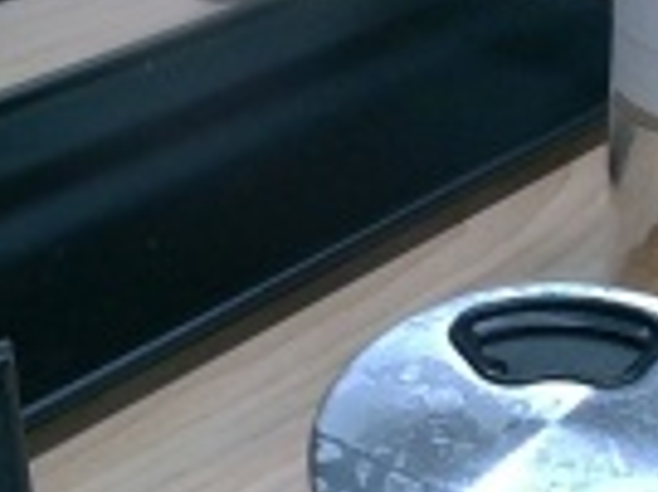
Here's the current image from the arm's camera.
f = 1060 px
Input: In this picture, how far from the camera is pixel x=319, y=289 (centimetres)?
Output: 32.4 cm
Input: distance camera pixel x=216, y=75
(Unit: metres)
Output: 0.443 m
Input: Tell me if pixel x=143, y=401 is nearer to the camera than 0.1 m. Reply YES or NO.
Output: NO
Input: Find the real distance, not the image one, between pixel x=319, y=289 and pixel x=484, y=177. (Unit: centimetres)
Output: 7.0 cm
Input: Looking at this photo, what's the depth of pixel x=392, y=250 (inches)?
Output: 13.1 in
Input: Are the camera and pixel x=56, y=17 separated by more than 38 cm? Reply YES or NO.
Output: YES
